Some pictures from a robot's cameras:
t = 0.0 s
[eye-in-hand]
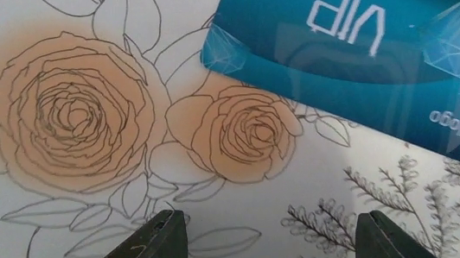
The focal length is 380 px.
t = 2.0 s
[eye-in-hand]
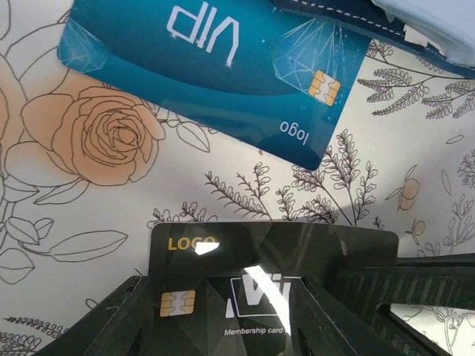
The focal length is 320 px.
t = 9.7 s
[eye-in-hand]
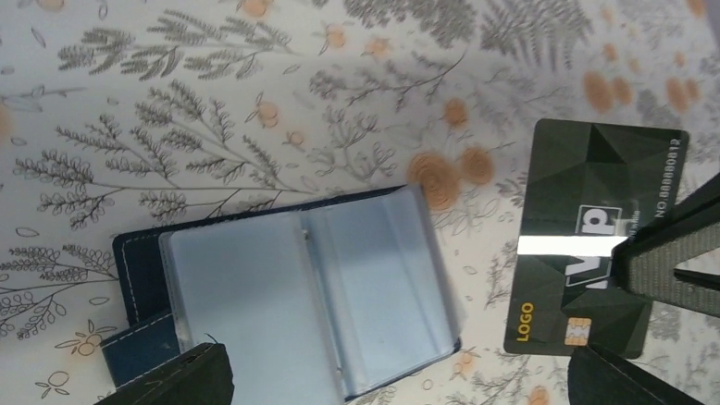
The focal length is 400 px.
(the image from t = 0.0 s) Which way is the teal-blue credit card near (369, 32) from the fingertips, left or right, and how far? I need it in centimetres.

Right by 2.5cm

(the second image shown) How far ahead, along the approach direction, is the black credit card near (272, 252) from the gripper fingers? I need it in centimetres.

1.7cm

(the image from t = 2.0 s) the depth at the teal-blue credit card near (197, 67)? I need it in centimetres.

8.9cm

